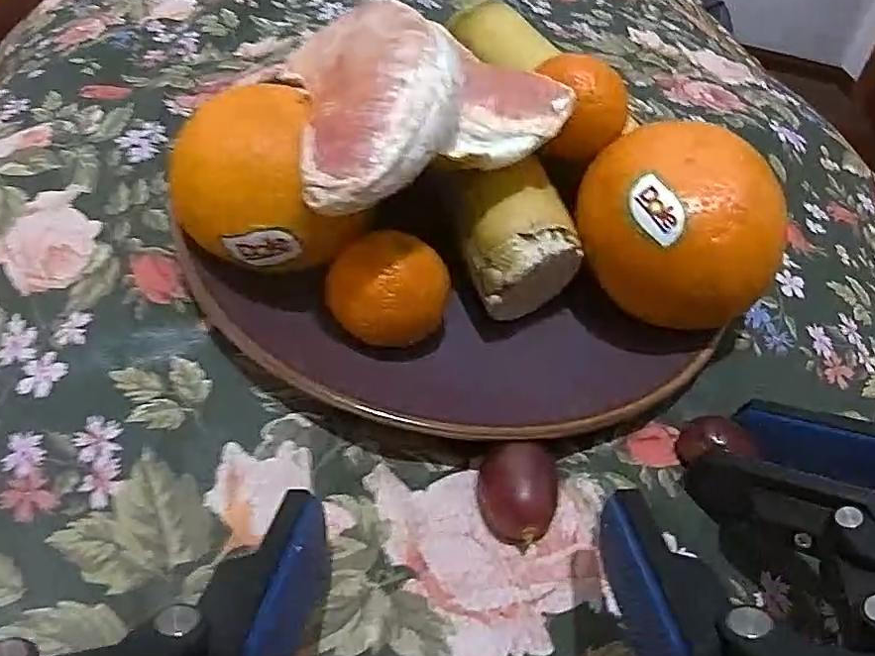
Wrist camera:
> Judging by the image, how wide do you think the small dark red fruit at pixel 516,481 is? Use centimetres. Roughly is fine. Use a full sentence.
The real-world width of the small dark red fruit at pixel 516,481 is close to 2cm.
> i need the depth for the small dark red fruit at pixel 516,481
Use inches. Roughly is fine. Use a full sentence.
The distance from the camera to the small dark red fruit at pixel 516,481 is 6in.
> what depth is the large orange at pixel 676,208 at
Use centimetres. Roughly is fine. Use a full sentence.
Looking through the camera, the large orange at pixel 676,208 is about 15cm away.
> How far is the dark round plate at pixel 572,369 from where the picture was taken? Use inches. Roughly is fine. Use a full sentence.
The dark round plate at pixel 572,369 has a depth from the camera of 7in.
